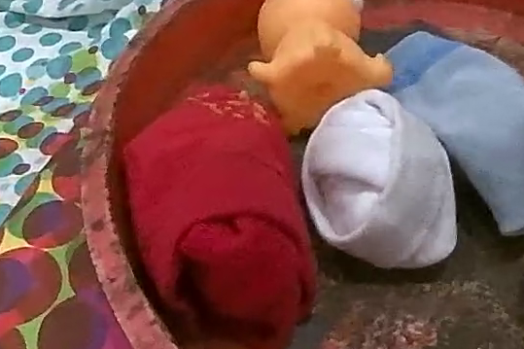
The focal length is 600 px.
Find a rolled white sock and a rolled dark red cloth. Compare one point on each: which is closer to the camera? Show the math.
Rolled white sock: pixel (382, 182), depth: about 18.7 cm
Rolled dark red cloth: pixel (217, 226), depth: about 15.8 cm
Compare the depths: 15.8 < 18.7
Answer: rolled dark red cloth
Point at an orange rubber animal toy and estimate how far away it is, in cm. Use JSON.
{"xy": [314, 46], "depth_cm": 22.2}
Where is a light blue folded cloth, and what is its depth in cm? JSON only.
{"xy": [494, 133], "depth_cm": 19.9}
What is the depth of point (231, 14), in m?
0.29
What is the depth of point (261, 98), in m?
0.24
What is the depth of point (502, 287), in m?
0.21
